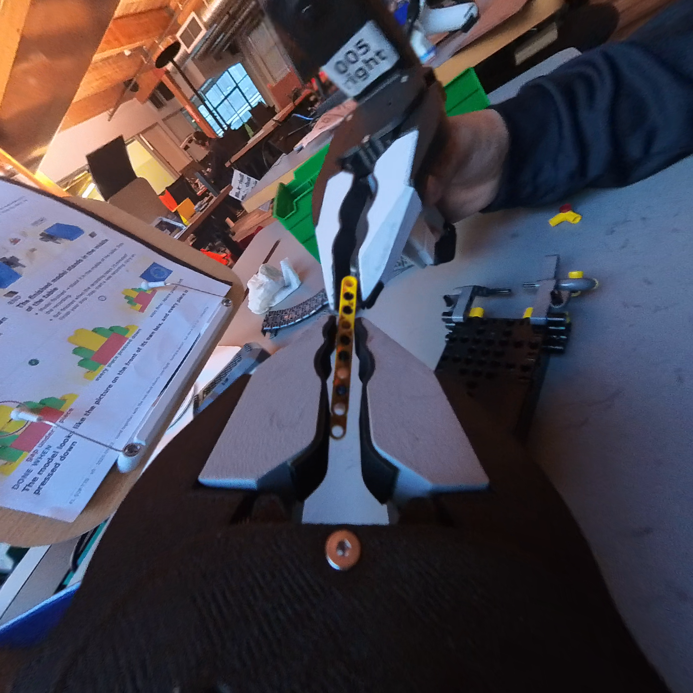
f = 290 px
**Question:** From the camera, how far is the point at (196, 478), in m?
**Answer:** around 0.065 meters

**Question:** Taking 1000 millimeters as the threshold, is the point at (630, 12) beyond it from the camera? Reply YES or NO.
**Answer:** YES

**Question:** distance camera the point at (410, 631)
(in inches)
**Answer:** around 1.6 inches

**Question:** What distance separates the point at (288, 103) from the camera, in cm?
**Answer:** around 336.3 centimeters

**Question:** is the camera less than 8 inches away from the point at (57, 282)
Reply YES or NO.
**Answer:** NO

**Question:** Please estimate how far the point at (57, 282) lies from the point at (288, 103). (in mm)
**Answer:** around 4135 millimeters

